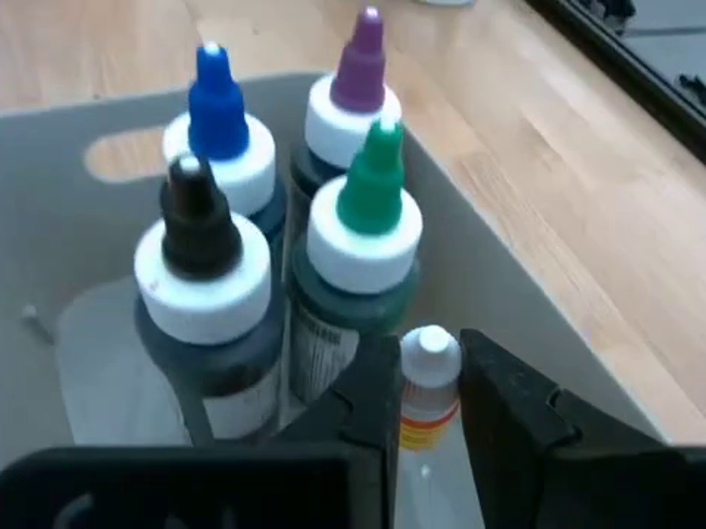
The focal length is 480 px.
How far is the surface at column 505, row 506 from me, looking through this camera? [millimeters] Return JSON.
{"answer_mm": 72}

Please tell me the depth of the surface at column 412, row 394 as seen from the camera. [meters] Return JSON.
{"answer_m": 0.10}

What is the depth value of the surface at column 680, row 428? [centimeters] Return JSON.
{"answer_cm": 20}

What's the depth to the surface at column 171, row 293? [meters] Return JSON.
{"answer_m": 0.10}

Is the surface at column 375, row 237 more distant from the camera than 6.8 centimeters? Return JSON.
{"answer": true}

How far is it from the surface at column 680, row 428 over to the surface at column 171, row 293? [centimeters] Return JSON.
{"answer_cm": 22}

